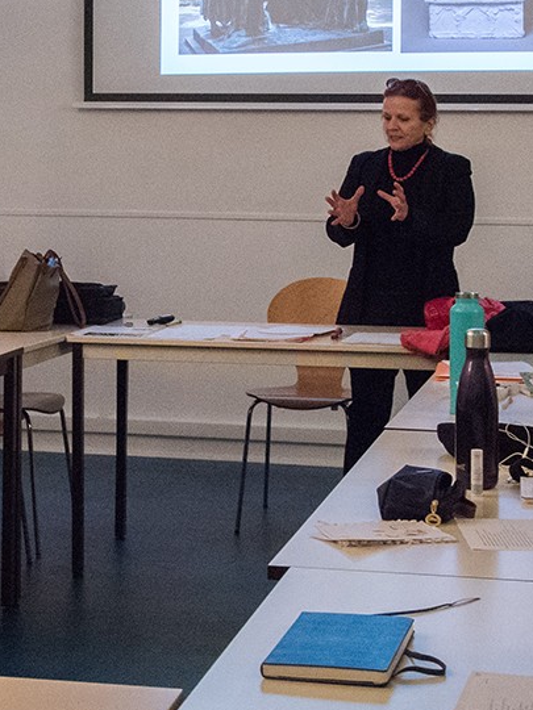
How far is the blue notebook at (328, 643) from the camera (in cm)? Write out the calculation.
Edge pixels: (276, 643), (406, 651)
Physical size ≈ 14.1 cm
Apparent size = √((406 - 276)² + (651 - 643)²) = 130 px
Focal length ≈ 1650 px
Depth = focal length · physical size / apparent size = 1650 · 14.1 / 130 = 179.0 cm
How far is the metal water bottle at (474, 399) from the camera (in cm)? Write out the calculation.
Edge pixels: (481, 328), (481, 486)
Physical size ≈ 25.2 cm
Apparent size = 486 - 328 = 158 px
Depth = focal length · physical size / apparent size = 1650 · 25.2 / 158 = 263.2 cm
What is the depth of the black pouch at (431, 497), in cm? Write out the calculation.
Edge pixels: (377, 499), (471, 503)
Physical size ≈ 14.5 cm
Apparent size = √((471 - 377)² + (503 - 499)²) = 94 px
Depth = focal length · physical size / apparent size = 1650 · 14.5 / 94 = 254.5 cm
